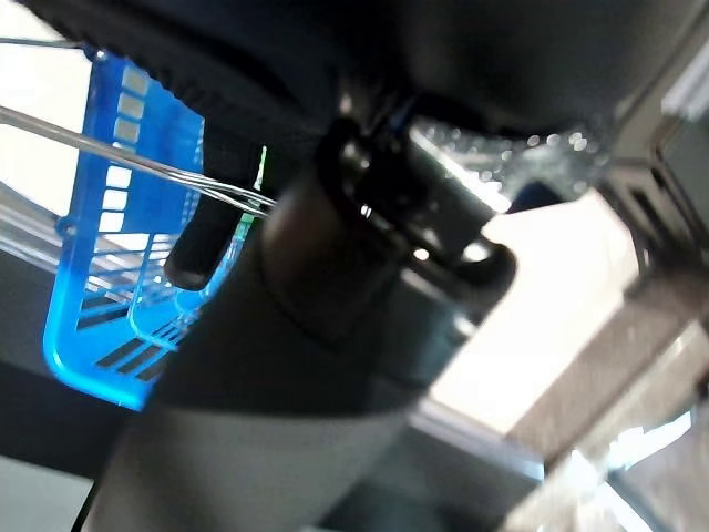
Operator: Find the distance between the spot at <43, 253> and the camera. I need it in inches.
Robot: ~14.5 in.
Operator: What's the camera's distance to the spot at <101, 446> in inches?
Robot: ~18.3 in.
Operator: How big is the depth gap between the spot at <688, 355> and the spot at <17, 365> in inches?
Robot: ~9.9 in.
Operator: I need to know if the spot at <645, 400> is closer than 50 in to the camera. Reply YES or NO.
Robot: YES.
